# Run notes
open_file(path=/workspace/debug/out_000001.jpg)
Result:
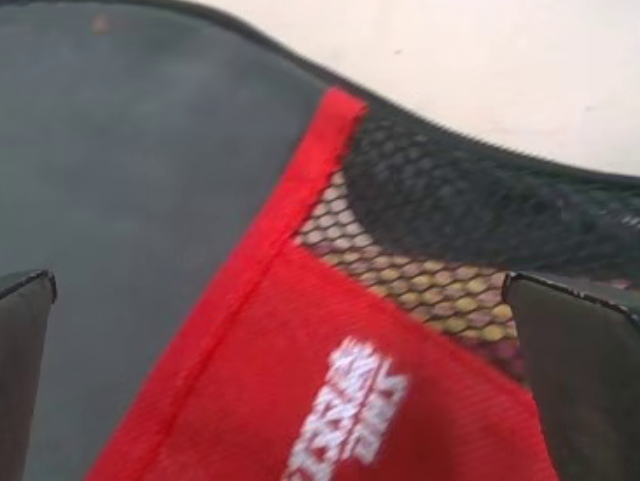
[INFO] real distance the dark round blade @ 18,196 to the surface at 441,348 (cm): 11
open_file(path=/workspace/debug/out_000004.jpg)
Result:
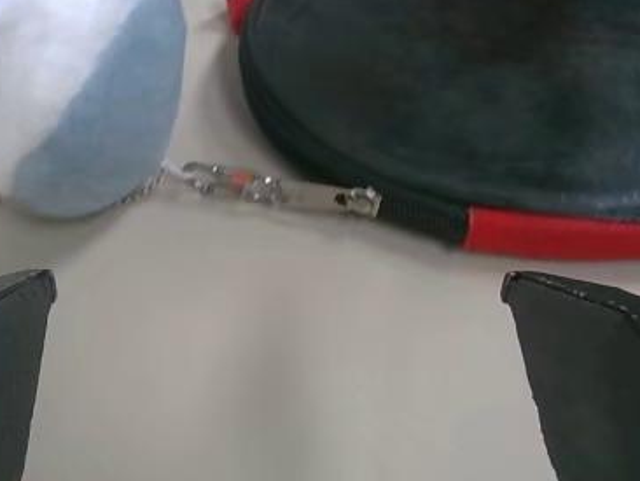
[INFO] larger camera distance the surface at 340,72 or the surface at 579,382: surface at 340,72
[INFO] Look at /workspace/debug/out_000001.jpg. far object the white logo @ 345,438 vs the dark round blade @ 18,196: dark round blade
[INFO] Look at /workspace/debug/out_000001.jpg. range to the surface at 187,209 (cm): 16
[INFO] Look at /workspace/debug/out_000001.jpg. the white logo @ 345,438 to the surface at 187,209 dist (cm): 7
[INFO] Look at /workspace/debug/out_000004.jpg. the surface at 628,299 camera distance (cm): 9
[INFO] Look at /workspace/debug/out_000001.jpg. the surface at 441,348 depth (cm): 14
